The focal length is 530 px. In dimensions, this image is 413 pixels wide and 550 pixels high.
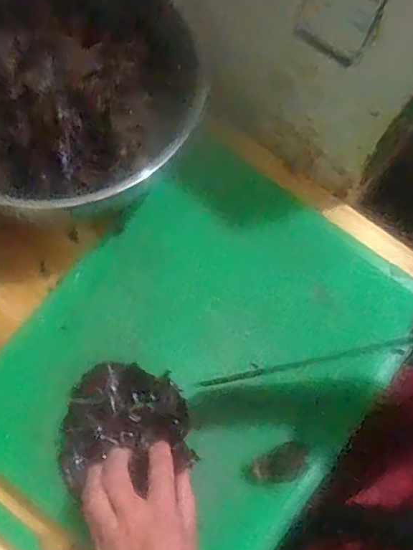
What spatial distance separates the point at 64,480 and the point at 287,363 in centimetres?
25.1

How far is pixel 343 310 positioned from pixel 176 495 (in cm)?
26.3

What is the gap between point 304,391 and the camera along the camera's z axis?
1.761 feet

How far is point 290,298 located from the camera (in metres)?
0.58

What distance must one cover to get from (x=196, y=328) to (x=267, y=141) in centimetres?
24.2

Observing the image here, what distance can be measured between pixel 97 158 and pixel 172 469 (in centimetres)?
30.3

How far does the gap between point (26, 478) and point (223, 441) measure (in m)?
0.19

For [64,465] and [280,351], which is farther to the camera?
[280,351]

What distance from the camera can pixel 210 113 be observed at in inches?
26.57

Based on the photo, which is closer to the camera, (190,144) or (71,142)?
(71,142)

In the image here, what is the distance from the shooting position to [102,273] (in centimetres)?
55.1

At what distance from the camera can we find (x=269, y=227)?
606 millimetres

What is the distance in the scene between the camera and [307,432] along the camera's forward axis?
0.52 metres

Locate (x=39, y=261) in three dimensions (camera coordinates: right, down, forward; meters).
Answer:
(-0.176, -0.014, 0.560)

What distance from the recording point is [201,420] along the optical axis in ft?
1.66

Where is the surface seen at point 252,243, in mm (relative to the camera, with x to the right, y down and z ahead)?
(46, -29, 597)

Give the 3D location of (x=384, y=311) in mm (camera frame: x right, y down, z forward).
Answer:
(180, 42, 582)

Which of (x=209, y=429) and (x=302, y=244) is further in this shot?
(x=302, y=244)

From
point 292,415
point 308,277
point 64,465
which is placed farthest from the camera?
point 308,277

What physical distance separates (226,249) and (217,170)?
8.7 centimetres

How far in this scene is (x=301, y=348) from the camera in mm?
561

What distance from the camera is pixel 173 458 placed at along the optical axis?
46.3 cm

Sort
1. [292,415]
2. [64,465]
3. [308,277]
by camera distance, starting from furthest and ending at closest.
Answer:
[308,277], [292,415], [64,465]
